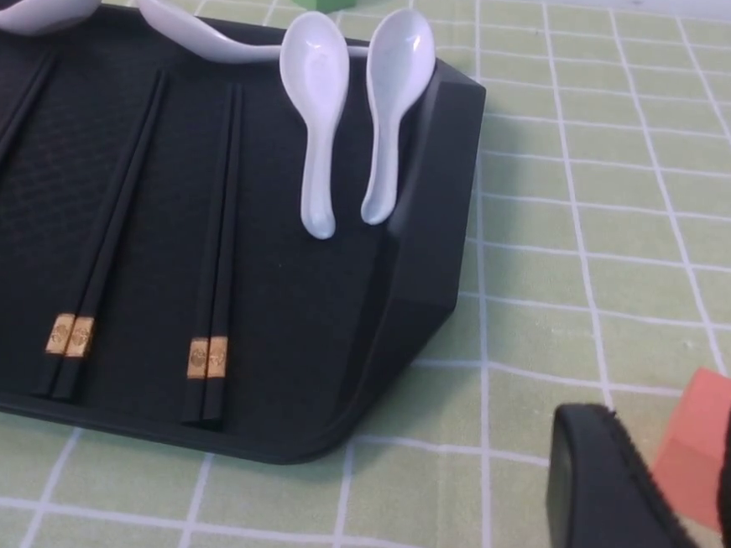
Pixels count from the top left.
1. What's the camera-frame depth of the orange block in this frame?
Approx. 28.3 cm
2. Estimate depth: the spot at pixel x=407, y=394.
Approx. 32.2 cm
